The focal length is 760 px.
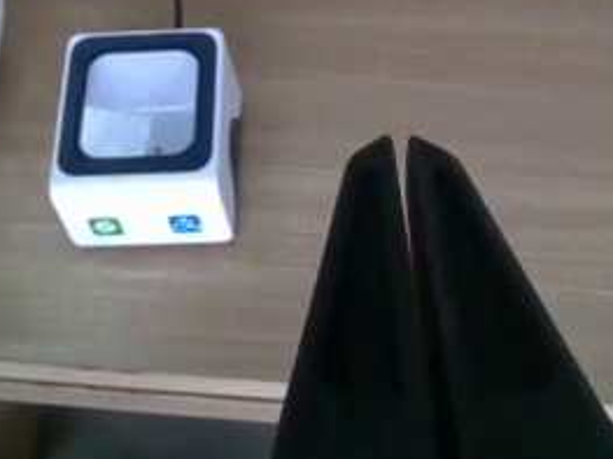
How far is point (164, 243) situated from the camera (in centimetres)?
44.8

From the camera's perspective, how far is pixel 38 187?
1.555 ft

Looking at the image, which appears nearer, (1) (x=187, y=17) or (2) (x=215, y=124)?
(2) (x=215, y=124)

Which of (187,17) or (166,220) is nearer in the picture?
(166,220)

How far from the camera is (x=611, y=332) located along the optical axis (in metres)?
0.41

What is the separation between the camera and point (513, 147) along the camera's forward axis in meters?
0.47

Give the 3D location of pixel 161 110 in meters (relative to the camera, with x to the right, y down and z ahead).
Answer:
(-0.079, -0.065, 0.420)

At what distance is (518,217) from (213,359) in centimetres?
19.2

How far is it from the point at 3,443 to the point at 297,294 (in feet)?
2.48

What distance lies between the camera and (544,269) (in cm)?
42.8

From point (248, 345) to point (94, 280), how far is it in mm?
98

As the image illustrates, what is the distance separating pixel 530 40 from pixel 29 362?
0.37m

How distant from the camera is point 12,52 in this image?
52.9 cm

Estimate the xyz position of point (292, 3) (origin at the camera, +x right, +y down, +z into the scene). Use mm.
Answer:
(-10, -159, 534)

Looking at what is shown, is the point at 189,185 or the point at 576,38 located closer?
the point at 189,185

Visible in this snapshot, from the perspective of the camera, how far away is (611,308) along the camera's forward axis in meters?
0.41

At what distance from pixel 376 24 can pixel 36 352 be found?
0.30 meters

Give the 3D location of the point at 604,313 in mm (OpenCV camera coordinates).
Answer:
(163, 46, 414)

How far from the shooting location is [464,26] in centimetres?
51.4

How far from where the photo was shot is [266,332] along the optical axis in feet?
1.37

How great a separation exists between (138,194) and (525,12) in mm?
293
